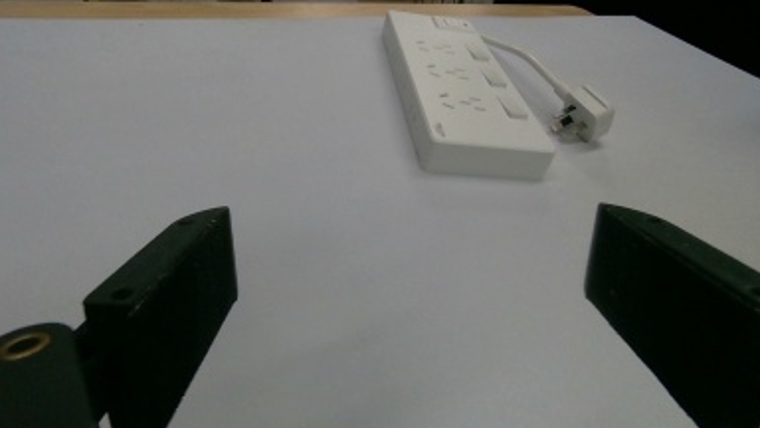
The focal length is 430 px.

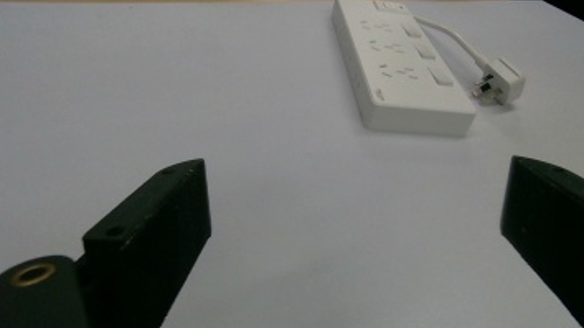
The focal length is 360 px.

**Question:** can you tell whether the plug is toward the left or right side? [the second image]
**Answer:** Right.

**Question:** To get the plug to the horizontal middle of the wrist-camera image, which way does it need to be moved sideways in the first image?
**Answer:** Left.

